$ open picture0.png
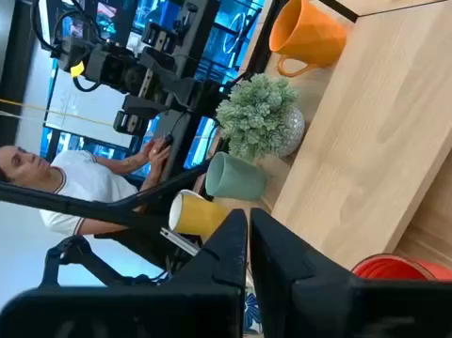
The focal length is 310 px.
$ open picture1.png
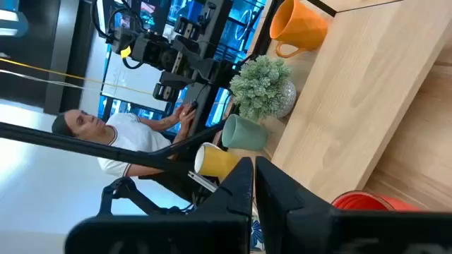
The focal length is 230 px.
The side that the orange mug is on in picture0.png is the right.
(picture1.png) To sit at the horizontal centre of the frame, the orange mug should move left.
